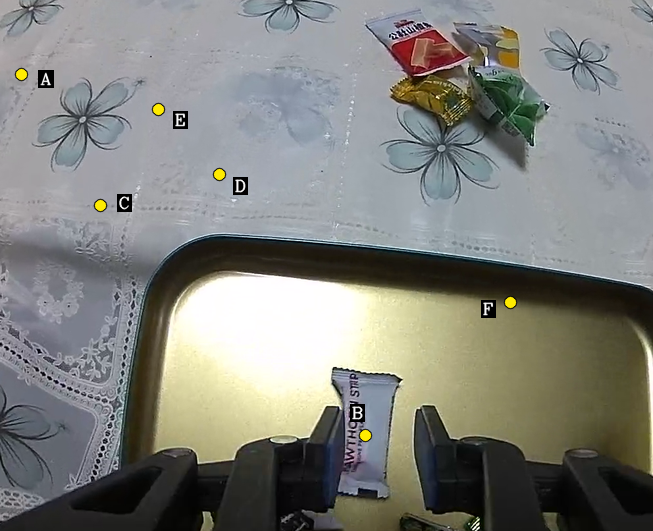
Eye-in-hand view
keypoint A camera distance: 32.5 cm
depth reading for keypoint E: 31.3 cm
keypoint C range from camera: 28.6 cm
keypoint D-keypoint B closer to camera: keypoint B
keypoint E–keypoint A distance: 14.7 cm
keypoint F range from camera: 26.7 cm
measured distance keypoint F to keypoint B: 11.3 cm
